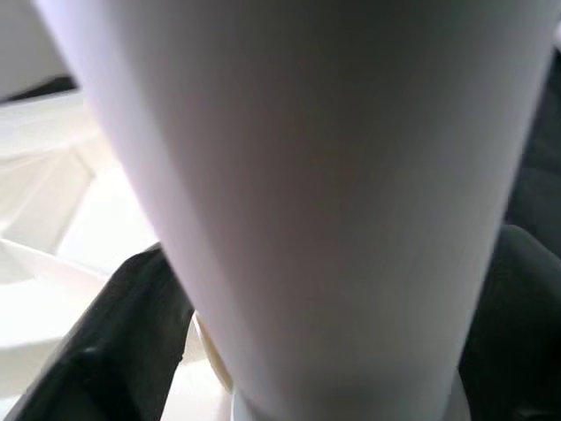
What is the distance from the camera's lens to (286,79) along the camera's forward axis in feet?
0.134

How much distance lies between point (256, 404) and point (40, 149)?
0.278m

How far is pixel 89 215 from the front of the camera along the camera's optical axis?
230 millimetres

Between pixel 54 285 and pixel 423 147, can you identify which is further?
pixel 54 285

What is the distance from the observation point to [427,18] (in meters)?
0.040

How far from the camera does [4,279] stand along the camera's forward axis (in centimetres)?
19.1

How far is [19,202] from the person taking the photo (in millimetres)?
230

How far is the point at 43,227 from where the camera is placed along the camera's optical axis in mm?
223

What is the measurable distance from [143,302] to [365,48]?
0.054 metres

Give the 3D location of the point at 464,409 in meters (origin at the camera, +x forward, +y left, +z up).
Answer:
(0.070, -0.036, -0.038)

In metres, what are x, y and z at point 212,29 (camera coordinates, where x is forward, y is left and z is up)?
(0.041, 0.008, 0.021)

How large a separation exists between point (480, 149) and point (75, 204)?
25.1 cm

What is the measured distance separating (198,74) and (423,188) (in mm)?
32

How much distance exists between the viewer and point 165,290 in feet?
0.222

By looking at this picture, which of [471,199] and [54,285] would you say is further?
[54,285]

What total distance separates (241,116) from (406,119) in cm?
2.0

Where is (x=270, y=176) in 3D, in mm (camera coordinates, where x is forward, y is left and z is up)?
(45, 1, 4)

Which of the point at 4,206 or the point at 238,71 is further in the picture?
the point at 4,206

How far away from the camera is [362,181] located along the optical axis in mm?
45

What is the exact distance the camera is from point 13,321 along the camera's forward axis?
0.552ft
